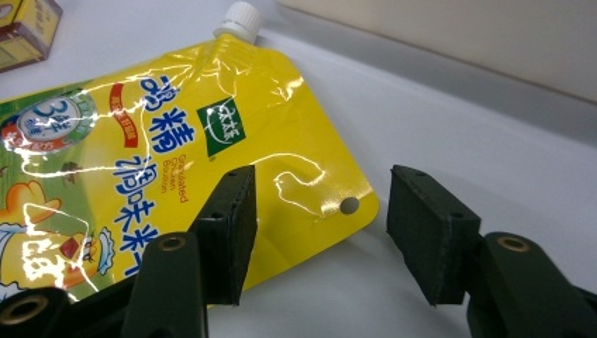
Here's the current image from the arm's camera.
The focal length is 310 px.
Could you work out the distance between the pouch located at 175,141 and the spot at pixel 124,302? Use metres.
Looks like 0.096 m.
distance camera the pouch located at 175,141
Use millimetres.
Looks like 146 mm.
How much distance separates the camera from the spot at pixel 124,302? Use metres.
Somewhere near 0.062 m.
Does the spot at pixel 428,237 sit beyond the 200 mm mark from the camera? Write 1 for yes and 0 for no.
0
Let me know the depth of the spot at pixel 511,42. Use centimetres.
The depth is 11.7 cm.
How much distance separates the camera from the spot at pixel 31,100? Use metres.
The depth is 0.160 m.
